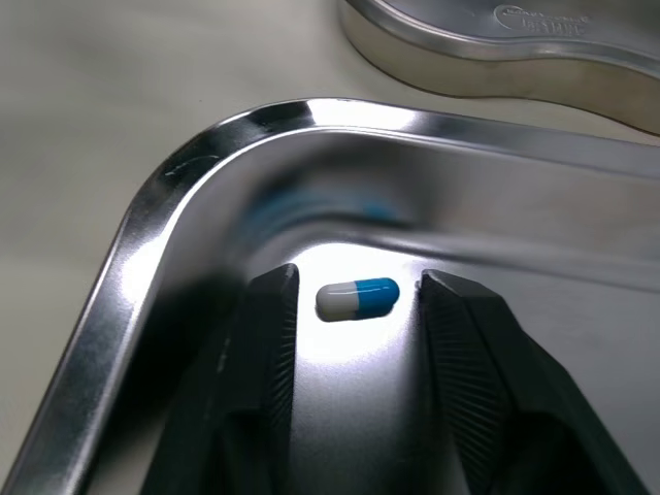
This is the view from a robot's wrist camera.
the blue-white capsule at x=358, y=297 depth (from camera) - 10.4 cm
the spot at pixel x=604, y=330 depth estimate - 10.8 cm
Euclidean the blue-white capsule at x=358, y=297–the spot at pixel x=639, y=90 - 11.9 cm
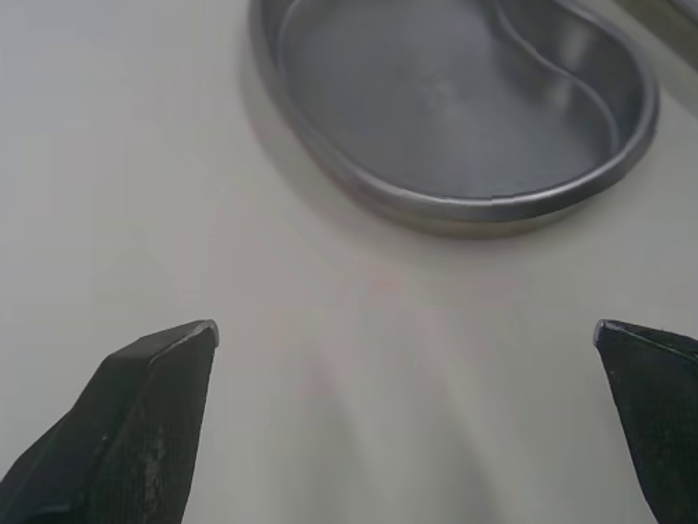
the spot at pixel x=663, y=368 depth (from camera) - 8.0 cm
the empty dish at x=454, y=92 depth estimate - 20.8 cm
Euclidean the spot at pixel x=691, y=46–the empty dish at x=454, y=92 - 8.9 cm
